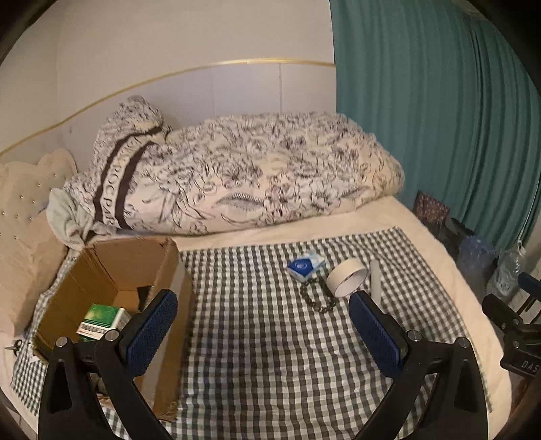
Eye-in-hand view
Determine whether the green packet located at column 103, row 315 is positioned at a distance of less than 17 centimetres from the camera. No.
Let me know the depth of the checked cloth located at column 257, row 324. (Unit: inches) It's 14 inches away.
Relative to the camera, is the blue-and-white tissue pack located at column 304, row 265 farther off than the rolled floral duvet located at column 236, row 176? No.
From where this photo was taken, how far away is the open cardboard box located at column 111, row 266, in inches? That's 14 inches.
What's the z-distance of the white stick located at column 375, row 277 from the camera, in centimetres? Its depth is about 39 centimetres.
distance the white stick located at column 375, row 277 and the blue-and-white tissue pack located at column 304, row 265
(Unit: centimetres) Estimated: 16 centimetres.
